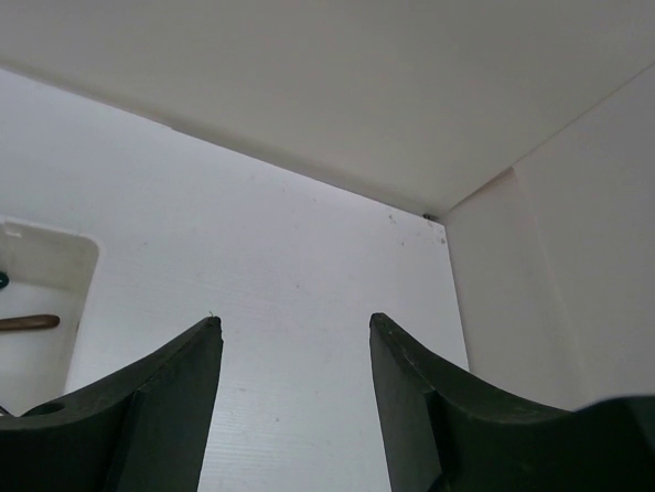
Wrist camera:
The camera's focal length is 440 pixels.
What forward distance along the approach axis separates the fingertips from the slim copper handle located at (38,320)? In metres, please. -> 0.116 metres forward.
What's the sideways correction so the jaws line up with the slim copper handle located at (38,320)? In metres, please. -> I'd say 0.220 metres left.
